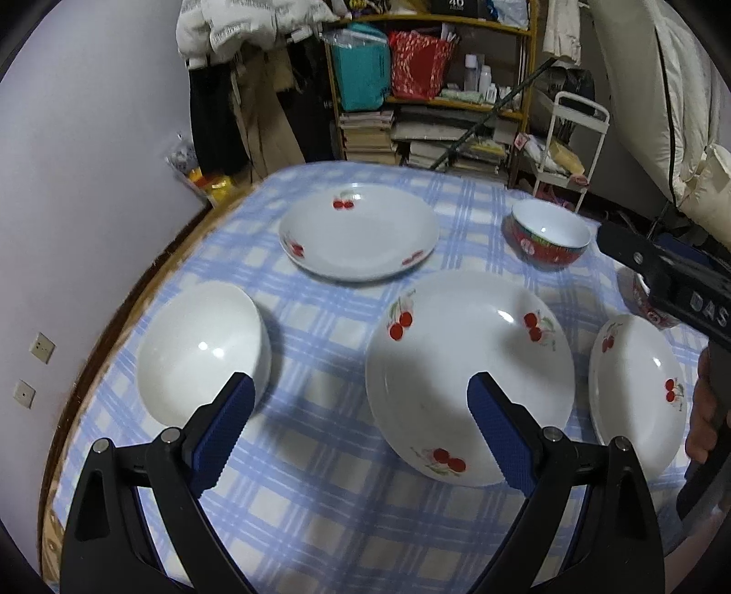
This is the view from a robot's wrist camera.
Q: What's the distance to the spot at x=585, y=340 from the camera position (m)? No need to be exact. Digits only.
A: 0.22
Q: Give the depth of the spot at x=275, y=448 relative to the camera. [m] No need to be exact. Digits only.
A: 0.20
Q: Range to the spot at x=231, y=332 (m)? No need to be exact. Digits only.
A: 0.25
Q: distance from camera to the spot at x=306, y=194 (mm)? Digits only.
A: 414
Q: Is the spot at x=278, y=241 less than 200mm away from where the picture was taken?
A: No.
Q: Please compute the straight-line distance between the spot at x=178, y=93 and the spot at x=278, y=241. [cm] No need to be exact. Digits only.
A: 102
